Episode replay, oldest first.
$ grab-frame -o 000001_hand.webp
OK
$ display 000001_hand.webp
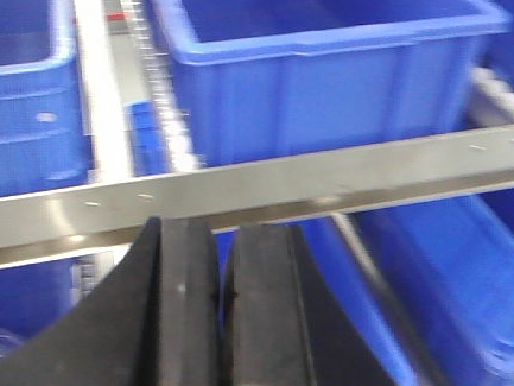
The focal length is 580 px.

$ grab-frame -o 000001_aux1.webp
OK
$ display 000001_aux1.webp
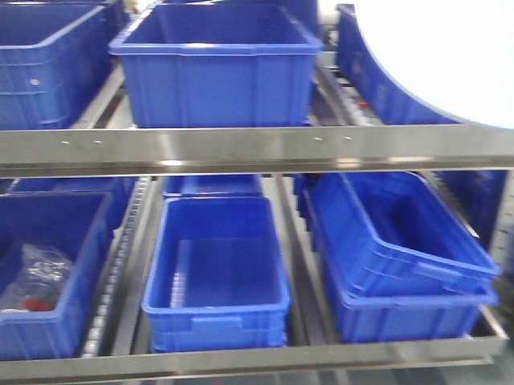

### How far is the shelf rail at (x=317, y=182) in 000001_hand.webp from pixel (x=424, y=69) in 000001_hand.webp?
6.7 in

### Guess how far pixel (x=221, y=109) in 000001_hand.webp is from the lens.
23.7 in

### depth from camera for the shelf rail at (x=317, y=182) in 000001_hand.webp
27.1 in

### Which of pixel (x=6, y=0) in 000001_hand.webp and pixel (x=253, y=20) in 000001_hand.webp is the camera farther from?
pixel (x=253, y=20) in 000001_hand.webp

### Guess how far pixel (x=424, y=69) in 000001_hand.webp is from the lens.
25.5 in

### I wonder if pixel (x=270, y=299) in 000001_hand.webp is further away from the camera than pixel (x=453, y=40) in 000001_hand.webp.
no

